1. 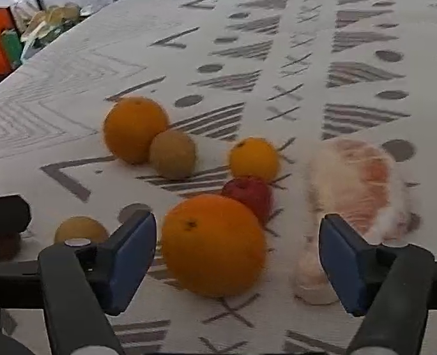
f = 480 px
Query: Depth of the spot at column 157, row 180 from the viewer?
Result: 252 millimetres.
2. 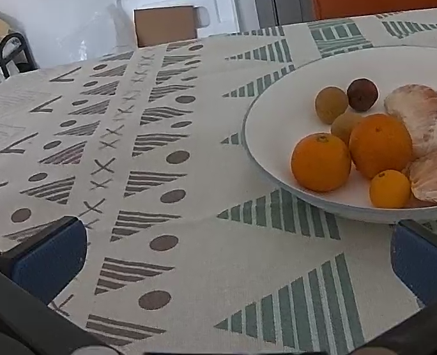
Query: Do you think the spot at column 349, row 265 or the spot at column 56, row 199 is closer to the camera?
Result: The spot at column 349, row 265.
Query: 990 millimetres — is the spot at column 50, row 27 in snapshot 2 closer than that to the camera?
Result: Nope.
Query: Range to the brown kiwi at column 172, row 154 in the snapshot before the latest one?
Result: 243 millimetres.
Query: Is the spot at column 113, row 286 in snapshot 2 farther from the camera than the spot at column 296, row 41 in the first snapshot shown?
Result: Nope.
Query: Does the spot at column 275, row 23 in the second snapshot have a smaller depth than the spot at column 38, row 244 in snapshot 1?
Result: Nope.
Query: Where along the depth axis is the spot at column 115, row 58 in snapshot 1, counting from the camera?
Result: 392 millimetres.
